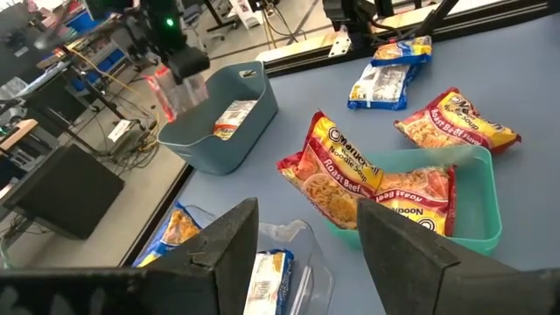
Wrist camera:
- the orange noodle packet @ (416, 192) lateral offset (cm; positive means right): +16
- fingertip plane to the orange noodle packet @ (416, 192) (cm): 23
